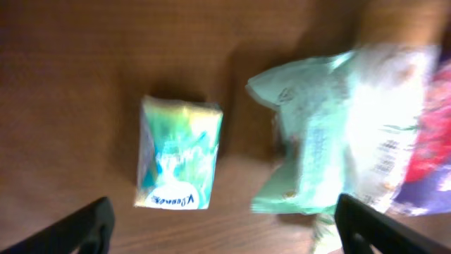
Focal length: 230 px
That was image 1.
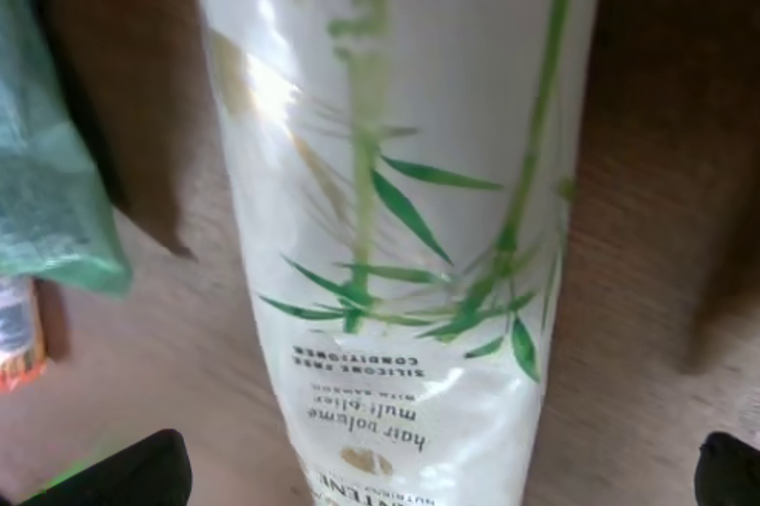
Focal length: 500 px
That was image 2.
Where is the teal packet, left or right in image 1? Right.
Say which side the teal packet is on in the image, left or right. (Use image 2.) Left.
